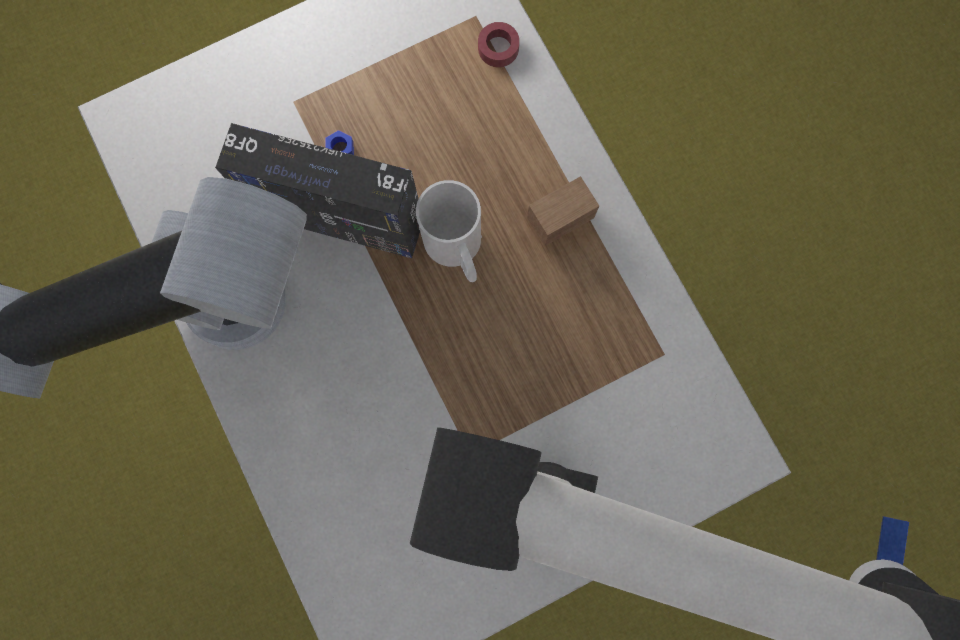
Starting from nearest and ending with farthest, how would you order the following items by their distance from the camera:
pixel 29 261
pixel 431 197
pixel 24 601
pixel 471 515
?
pixel 471 515 → pixel 431 197 → pixel 24 601 → pixel 29 261

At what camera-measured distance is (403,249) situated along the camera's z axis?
0.951m

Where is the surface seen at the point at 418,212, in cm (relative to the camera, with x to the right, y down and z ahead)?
(-6.8, -11.8, 88.4)

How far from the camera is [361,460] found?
0.942 metres

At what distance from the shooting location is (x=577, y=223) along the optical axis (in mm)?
969

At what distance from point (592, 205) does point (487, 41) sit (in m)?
0.268

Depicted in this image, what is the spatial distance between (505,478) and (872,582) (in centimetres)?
35.0

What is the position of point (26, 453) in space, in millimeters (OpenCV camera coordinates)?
(-954, 281, 1691)

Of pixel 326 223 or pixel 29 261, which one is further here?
pixel 29 261

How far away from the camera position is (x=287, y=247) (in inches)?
25.42

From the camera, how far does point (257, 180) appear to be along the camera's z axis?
0.833 meters

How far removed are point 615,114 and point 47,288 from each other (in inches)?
53.46

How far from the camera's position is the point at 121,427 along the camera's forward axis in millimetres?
1700

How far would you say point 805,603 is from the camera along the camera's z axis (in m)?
0.461

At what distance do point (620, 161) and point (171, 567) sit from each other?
1.289m

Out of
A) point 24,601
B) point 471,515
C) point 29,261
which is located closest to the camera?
point 471,515

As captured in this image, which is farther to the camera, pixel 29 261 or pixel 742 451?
pixel 29 261

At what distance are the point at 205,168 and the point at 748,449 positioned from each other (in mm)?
745

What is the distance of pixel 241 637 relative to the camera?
1.622m

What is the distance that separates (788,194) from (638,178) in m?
0.333

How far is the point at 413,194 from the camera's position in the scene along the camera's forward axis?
0.877m

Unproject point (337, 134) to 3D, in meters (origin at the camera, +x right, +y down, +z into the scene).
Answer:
(-0.177, -0.230, 0.997)

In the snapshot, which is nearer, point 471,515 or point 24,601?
point 471,515
